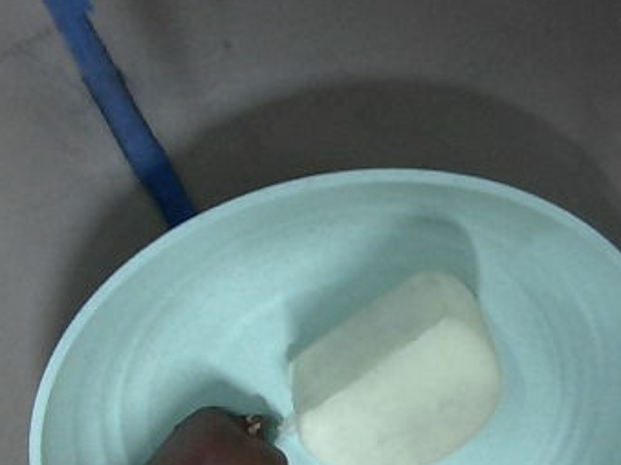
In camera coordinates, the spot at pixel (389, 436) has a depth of 233 mm.
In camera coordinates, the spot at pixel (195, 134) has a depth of 233 mm.
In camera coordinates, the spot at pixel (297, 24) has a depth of 222 mm.
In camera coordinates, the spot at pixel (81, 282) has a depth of 251 mm.
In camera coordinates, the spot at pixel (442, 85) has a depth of 232 mm.
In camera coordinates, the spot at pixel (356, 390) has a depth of 228 mm.
